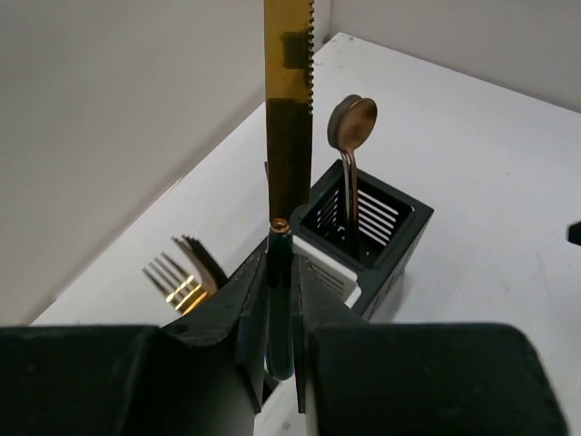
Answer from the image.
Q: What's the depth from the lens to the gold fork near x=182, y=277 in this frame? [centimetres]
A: 27.2 centimeters
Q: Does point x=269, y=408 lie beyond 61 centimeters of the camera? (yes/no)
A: no
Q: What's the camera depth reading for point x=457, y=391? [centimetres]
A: 2.9 centimeters
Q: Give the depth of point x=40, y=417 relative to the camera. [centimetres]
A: 2.8 centimeters
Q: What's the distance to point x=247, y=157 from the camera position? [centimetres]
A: 54.0 centimeters
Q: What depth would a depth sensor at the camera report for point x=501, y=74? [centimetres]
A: 58.5 centimeters
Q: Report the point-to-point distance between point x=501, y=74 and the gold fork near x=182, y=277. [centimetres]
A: 60.7 centimeters
